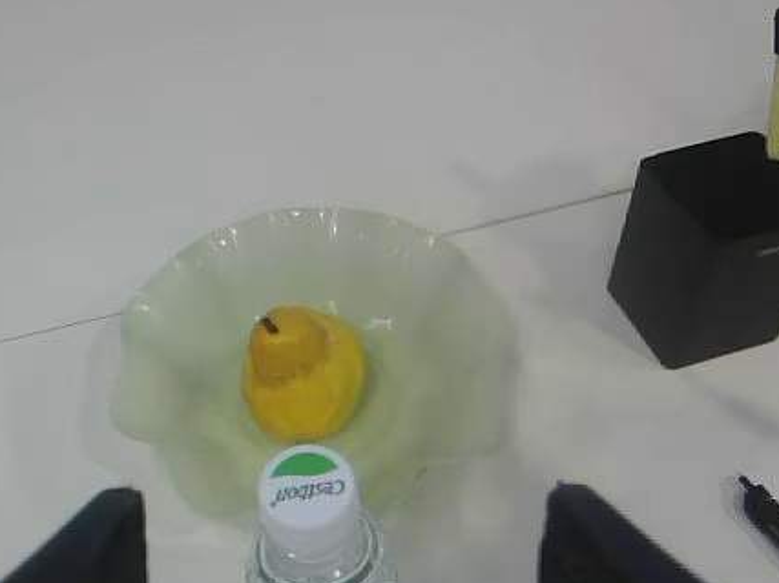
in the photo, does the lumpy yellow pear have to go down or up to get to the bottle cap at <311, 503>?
down

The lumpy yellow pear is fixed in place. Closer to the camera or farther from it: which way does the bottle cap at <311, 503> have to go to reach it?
farther

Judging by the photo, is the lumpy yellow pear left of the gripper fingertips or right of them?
left

